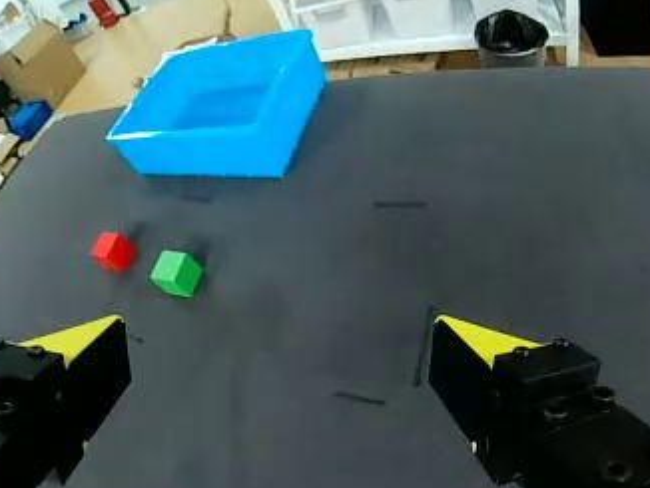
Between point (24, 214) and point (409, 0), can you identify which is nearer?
point (24, 214)

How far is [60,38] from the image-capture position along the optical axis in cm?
266.5

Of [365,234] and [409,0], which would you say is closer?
[365,234]

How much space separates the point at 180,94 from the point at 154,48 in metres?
2.510

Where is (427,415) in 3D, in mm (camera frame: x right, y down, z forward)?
(65, 110, 248)

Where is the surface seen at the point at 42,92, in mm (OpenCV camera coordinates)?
(-2229, -1121, 2630)

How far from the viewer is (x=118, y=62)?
2.658 m

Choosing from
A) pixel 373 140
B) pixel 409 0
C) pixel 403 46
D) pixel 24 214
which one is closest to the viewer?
pixel 373 140

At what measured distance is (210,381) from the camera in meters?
0.311

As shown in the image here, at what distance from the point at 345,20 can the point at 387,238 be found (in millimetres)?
1378

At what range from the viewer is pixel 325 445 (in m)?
0.258

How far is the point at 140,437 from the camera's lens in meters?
0.298

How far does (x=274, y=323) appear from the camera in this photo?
0.323 meters

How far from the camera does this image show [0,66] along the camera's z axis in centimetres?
259.6

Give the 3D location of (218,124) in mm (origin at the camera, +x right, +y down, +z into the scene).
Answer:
(-133, -148, 501)

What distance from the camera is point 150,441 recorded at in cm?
29.4

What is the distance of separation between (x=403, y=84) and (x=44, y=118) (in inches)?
127.44

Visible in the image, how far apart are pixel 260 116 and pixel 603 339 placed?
32.9cm

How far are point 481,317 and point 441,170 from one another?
138mm

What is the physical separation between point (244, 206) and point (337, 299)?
5.83 inches

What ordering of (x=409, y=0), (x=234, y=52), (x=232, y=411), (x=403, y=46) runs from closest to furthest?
1. (x=232, y=411)
2. (x=234, y=52)
3. (x=409, y=0)
4. (x=403, y=46)

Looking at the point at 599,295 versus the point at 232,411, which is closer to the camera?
the point at 599,295

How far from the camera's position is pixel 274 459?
26.2 cm
